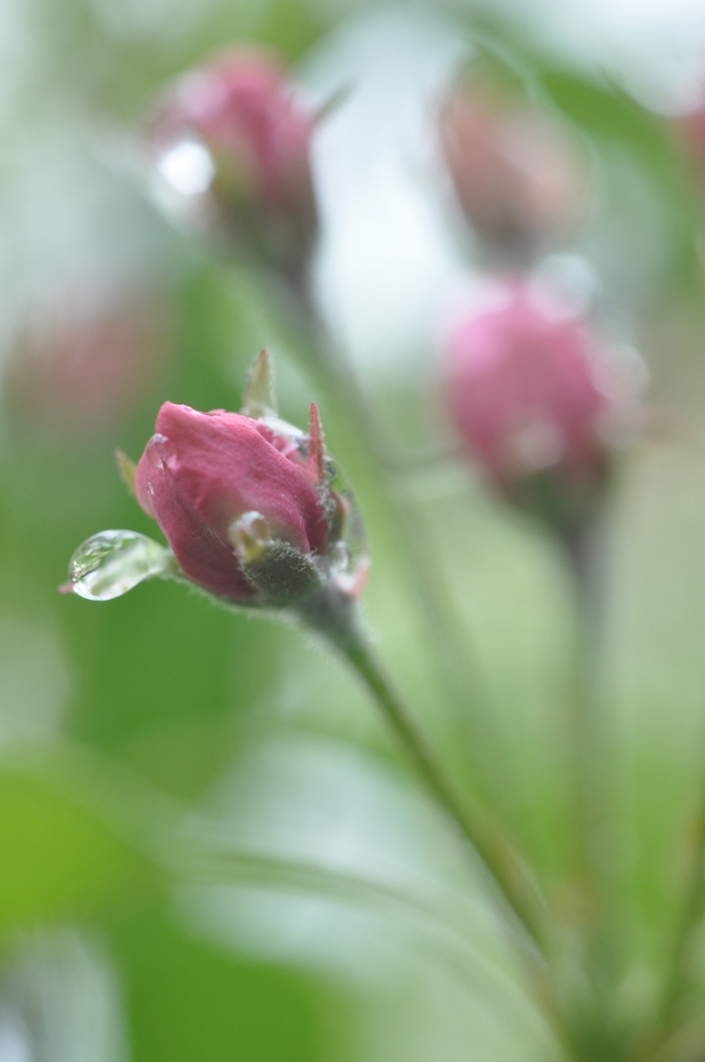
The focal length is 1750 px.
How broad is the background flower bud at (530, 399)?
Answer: About 1.1 cm.
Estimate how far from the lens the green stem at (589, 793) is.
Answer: About 11.1 cm.
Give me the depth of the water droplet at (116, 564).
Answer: About 8.5 cm.
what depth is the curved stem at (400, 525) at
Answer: About 11.9 cm.
